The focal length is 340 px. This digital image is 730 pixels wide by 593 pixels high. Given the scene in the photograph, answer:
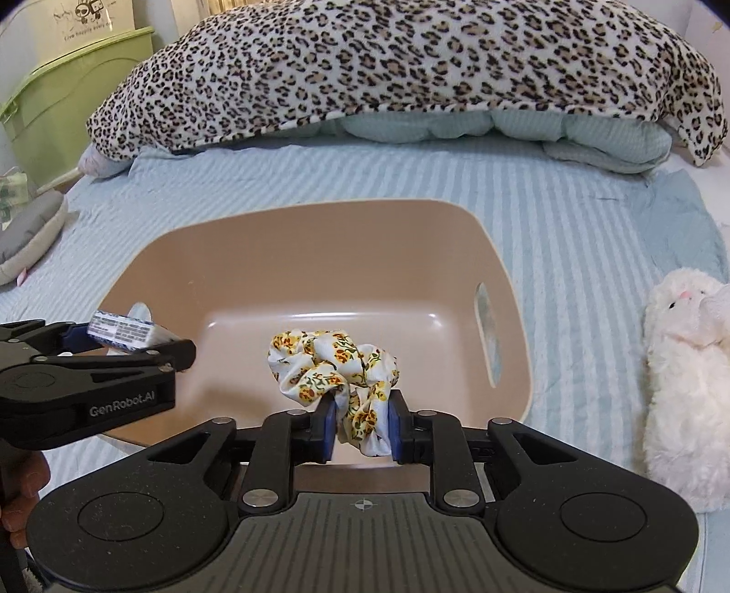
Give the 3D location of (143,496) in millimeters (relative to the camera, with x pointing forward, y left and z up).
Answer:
(50, 43, -34)

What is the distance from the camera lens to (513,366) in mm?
164

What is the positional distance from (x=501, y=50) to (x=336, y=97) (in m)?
0.309

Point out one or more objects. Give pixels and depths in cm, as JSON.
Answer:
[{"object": "tub", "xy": [319, 237], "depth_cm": 28.5}, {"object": "scrunchie", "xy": [335, 372], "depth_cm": 13.3}]

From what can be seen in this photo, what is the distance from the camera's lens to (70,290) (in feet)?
1.351

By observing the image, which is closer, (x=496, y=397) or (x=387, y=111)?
(x=496, y=397)

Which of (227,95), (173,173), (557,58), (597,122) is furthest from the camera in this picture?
(173,173)

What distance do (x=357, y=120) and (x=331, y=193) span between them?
0.682ft

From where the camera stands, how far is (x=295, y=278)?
1.038 ft

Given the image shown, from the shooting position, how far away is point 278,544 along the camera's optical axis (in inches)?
1.80

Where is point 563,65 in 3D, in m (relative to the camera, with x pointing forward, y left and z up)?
(0.362, -0.322, 0.412)

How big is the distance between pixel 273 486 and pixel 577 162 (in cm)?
72.5

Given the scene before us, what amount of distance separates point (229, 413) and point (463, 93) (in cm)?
57.5

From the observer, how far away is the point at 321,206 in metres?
0.265

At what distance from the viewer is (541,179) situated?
46.6 cm

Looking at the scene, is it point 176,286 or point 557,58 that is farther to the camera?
point 557,58

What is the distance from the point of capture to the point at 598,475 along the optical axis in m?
0.055

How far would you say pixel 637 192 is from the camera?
43.4cm
